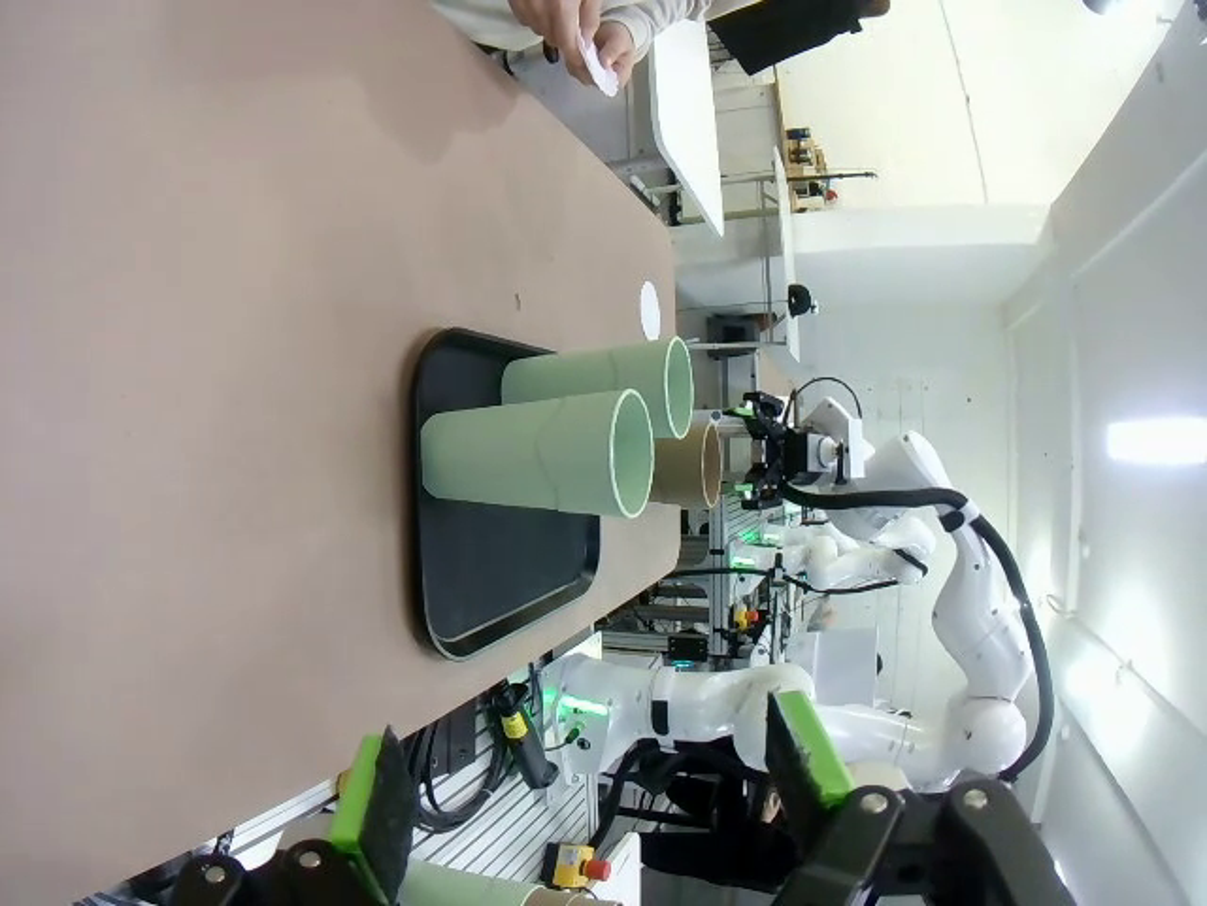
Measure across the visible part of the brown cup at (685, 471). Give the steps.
Real span ≈ 7.5 cm
Opposite edges: (683, 506), (689, 431)
Span in pixels = √((689 - 683)² + (506 - 431)²) = 75 px
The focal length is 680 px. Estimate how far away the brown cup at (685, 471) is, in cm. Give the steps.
Depth = focal length · real span / span in pixels = 680 · 7.5 / 75 = 68.0 cm
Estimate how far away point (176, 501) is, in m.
0.30
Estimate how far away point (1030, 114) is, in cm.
284.1
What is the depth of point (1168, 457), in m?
2.03
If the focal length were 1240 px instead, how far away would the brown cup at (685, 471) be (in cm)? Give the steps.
Depth = focal length · real span / span in pixels = 1240 · 7.5 / 75 = 124.0 cm
